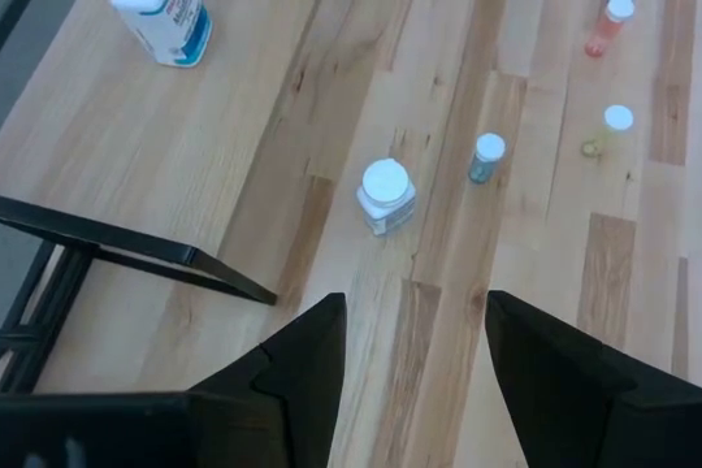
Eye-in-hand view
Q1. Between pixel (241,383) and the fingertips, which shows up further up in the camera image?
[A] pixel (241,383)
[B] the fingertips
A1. [B] the fingertips

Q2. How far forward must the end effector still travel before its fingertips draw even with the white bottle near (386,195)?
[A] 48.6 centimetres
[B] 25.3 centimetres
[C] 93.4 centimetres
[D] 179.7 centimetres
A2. [B] 25.3 centimetres

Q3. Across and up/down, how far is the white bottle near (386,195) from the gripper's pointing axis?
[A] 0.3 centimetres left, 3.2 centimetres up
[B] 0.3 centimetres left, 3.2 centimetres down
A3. [B] 0.3 centimetres left, 3.2 centimetres down

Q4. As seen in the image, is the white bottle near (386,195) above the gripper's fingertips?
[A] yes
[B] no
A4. [A] yes

